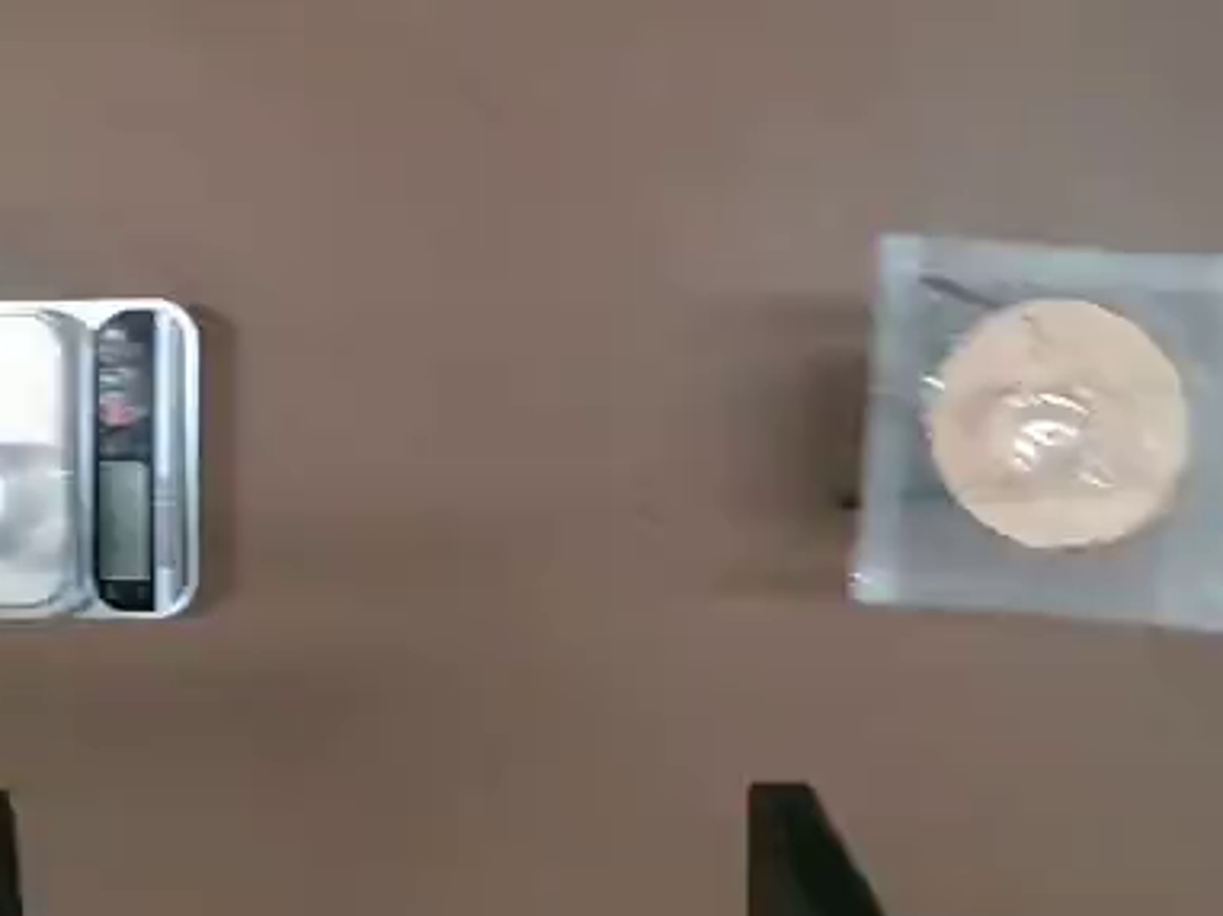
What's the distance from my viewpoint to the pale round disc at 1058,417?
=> 16.1 inches
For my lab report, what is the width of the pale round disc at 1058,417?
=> 3.3 inches
